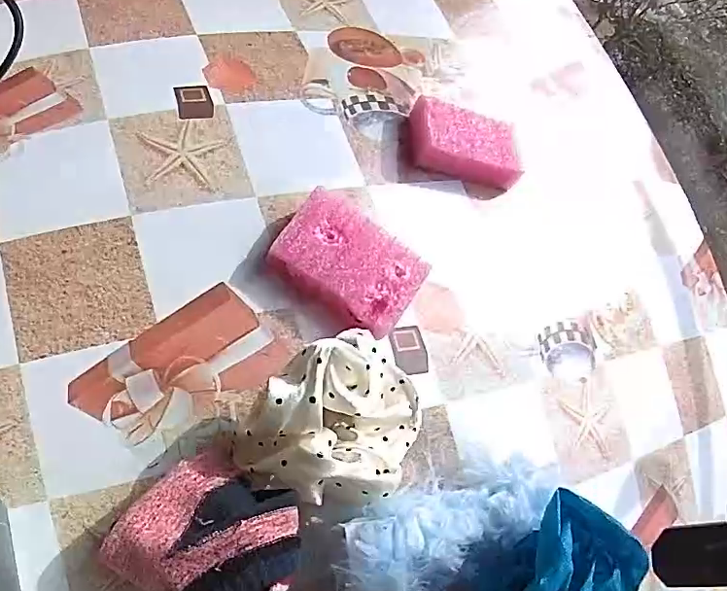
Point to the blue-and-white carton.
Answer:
I can't spot any blue-and-white carton.
